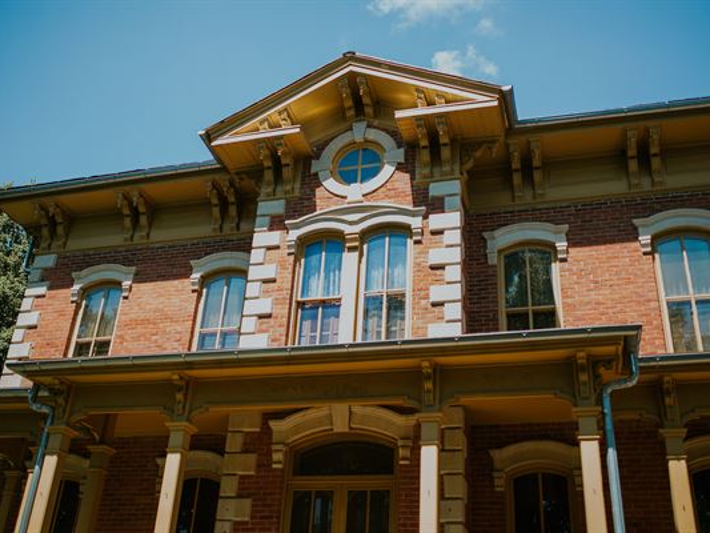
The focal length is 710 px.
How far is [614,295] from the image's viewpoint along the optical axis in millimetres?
10485

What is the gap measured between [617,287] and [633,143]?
2315 millimetres

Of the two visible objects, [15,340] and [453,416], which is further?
[15,340]

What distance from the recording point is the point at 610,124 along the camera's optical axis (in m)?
10.9

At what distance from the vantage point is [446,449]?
350 inches

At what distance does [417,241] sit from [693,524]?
5142mm

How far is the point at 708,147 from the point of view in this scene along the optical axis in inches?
437

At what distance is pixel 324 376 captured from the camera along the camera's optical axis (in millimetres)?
8685

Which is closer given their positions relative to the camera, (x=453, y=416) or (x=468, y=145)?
(x=453, y=416)

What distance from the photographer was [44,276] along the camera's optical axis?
44.9ft

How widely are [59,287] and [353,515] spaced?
7.48m

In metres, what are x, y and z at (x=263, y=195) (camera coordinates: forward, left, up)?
(11.96, 1.55, 1.20)

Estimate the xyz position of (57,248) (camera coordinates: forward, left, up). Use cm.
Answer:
(1388, 578, 35)

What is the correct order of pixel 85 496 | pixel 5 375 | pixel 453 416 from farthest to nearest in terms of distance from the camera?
1. pixel 5 375
2. pixel 85 496
3. pixel 453 416

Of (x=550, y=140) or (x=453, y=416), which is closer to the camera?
(x=453, y=416)

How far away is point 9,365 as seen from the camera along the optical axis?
9.14 meters

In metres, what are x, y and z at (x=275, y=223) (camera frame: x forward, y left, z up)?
(11.60, 1.30, 0.71)

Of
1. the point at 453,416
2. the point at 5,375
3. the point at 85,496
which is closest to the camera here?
the point at 453,416

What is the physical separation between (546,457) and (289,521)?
3.59 m

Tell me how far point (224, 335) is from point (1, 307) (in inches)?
480

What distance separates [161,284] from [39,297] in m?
2.57

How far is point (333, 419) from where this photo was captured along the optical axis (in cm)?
955

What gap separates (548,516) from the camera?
31.1 ft
